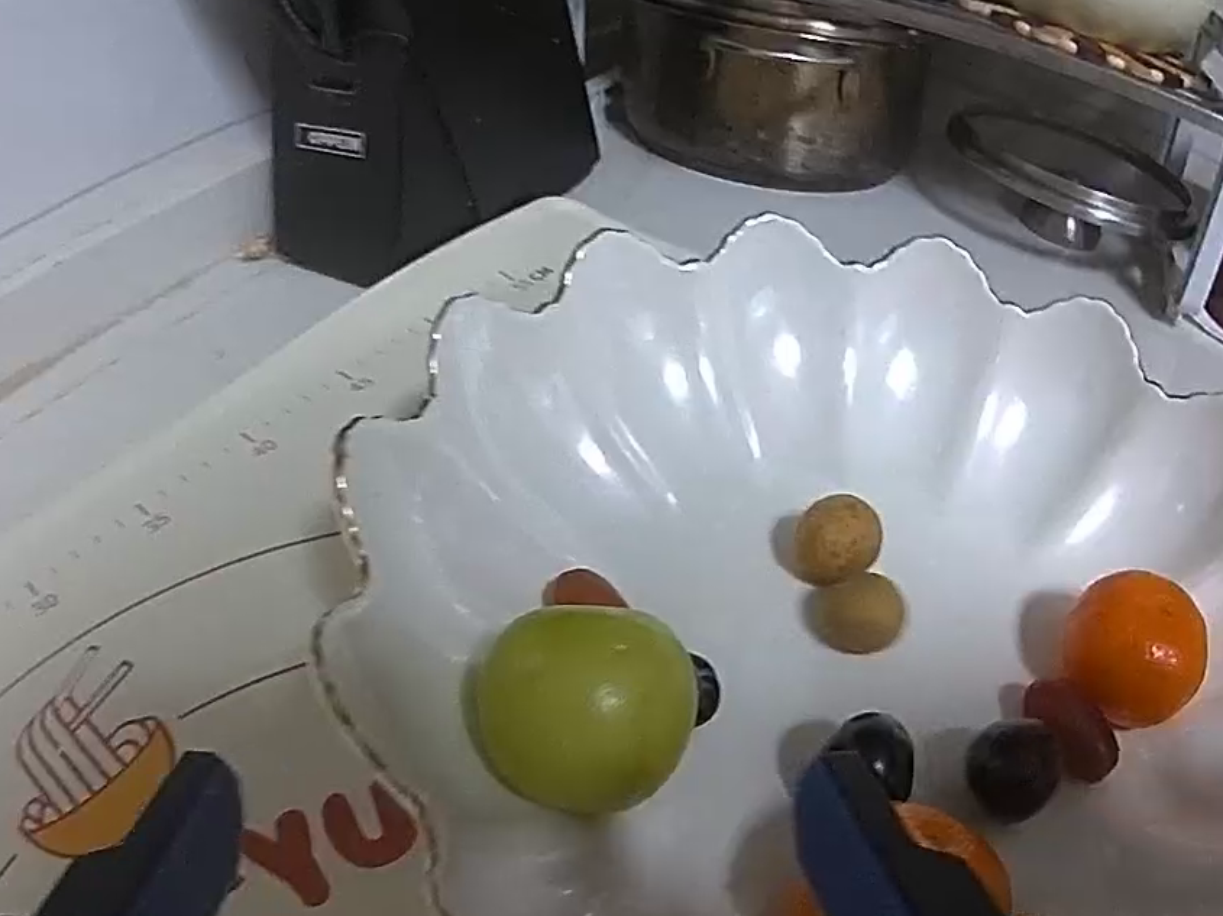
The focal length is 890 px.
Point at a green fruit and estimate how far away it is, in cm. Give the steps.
Location: (581, 706)
Edge pixels: (469, 710), (696, 710)
Size in the image = 696 − 469 = 227 px
Real size ≈ 5.0 cm
Distance = focal length × real size / size in the image = 890 × 5.0 / 227 = 19.6 cm
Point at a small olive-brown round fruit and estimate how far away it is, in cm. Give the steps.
Location: (837, 536)
Edge pixels: (837, 494), (837, 582)
Size in the image = 582 − 494 = 88 px
Real size ≈ 2.5 cm
Distance = focal length × real size / size in the image = 890 × 2.5 / 88 = 25.3 cm
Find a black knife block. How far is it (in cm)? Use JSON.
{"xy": [452, 112], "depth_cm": 35.7}
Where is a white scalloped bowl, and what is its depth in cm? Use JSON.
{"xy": [644, 431], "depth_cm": 27.9}
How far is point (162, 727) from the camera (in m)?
0.235
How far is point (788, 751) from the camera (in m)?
0.219
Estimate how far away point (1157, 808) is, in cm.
19.0
